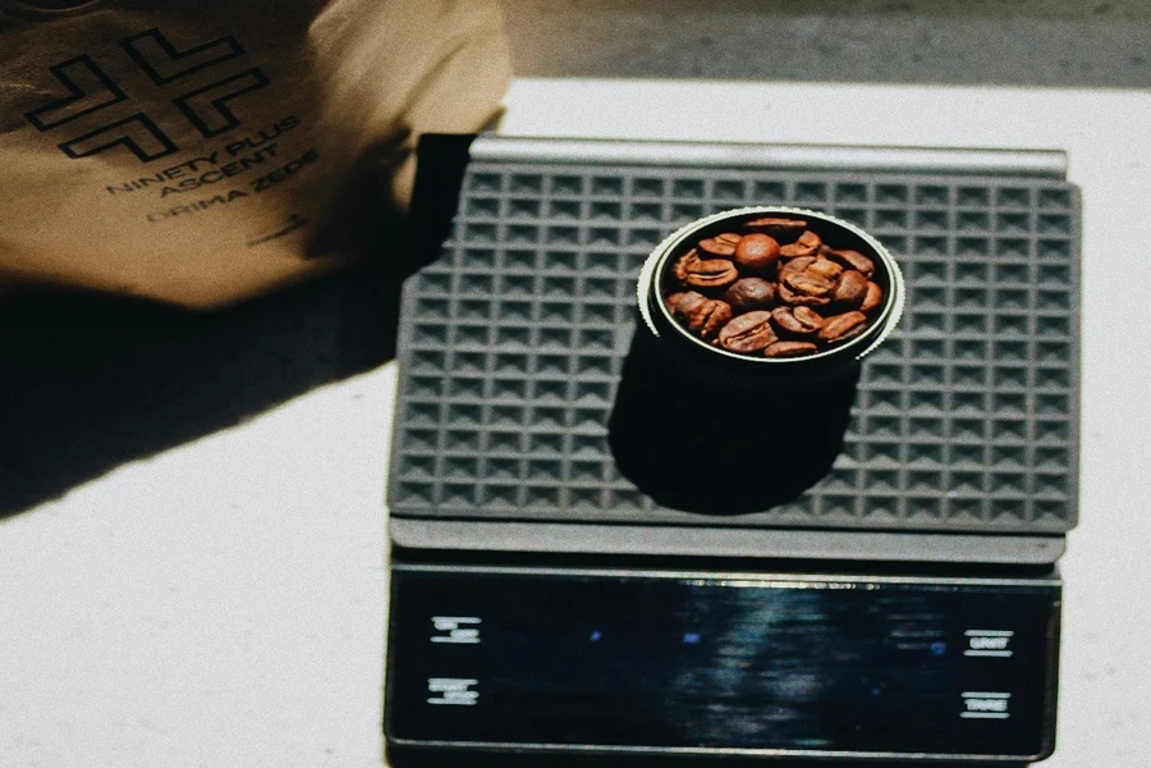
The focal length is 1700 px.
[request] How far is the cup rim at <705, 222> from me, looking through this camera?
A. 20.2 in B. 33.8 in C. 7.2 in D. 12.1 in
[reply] D
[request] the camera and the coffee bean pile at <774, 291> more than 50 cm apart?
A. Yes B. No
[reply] B
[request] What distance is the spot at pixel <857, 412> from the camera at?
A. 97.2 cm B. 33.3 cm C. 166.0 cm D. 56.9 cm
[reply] B
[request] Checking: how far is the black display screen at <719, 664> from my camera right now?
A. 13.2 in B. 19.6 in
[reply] A
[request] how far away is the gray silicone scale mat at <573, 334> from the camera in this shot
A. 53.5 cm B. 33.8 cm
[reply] B
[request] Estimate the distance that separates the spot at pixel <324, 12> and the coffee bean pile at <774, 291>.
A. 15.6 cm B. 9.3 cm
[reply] B
